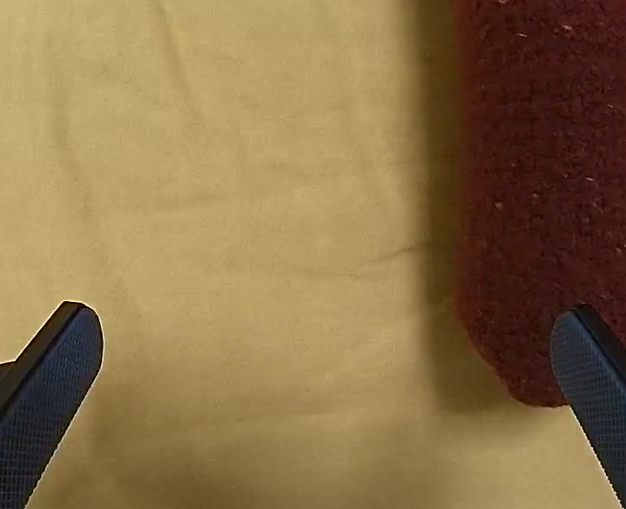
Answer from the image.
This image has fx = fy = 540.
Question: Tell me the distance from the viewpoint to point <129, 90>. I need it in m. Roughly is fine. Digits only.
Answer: 0.18

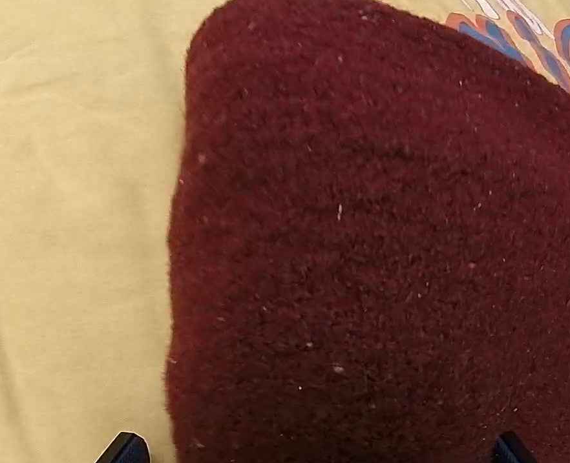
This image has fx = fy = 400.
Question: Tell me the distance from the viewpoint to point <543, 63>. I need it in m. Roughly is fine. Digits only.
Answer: 0.26

